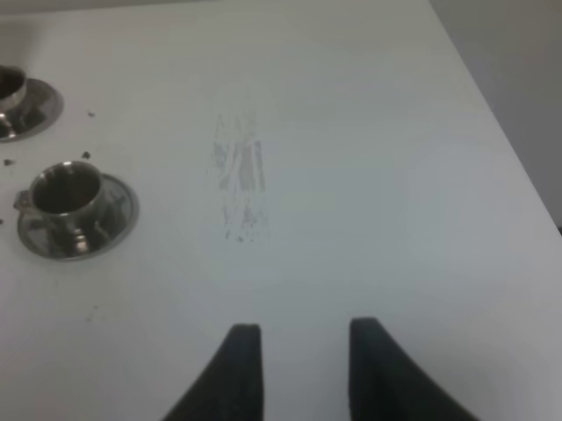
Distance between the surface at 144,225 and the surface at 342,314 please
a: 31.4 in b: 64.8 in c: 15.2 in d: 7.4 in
d
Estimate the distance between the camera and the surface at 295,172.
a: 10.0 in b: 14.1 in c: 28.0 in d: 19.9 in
d
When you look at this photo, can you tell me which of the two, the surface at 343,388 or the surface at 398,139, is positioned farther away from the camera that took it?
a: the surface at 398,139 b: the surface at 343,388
a
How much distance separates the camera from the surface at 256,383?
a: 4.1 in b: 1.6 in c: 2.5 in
a
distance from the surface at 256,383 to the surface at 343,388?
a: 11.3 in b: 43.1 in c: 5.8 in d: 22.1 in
a
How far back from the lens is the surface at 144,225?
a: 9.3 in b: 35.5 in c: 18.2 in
c
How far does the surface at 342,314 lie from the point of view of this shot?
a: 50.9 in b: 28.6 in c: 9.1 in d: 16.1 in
d
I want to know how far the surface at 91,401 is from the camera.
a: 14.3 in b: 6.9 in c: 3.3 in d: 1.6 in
a
